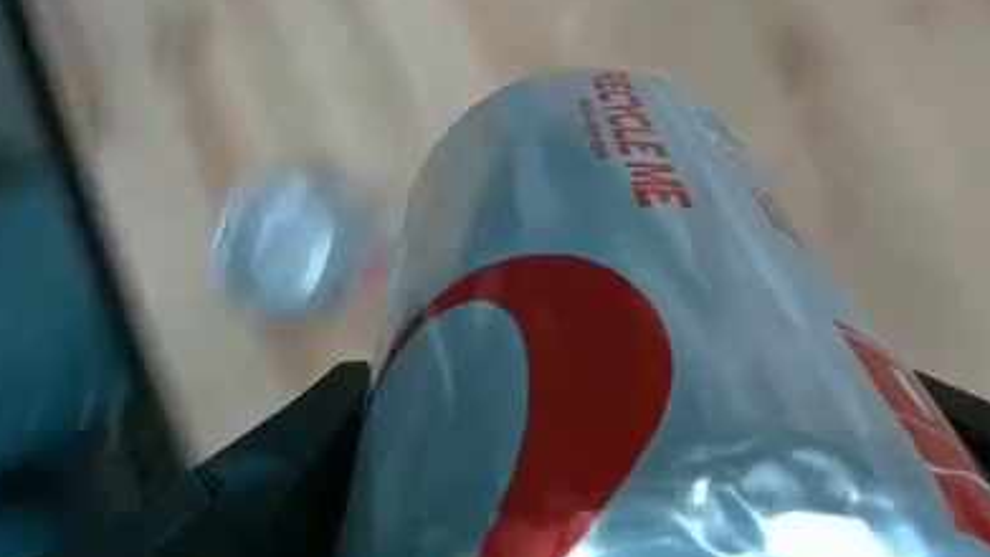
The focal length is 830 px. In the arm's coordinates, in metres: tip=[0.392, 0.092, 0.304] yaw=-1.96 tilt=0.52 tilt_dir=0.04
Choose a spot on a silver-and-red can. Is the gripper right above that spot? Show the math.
Silver-and-red can: at (641, 494)
Spot straight below the gripper: (664, 411)
Gap right in the image: about 0.005 m (measured parallel to the ground, though from here the point appears left of the landing spot)
Gap up in the image: about -0.003 m
Image right, in the arm's axes = (cos(yaw), sin(yaw)) = (cos(-1.96), sin(-1.96)) = (-0.379, -0.925)
Image up, in the arm's axes = (-sin(yaw), cos(yaw)) = (0.925, -0.379)
Move = gap right * image right + gap up * image up = 0.005 * (-0.379, -0.925) + (-0.003) * (0.925, -0.379) = (-0.005, -0.003) m
Goal = tip + move = (0.392, 0.092) + (-0.005, -0.003) = (0.387, 0.089) m
Length of the move = sqrt((-0.005)^2 + (-0.003)^2) = 0.006 m
Lined up (within 0.02 m)? 0.006 < 0.02, so yes
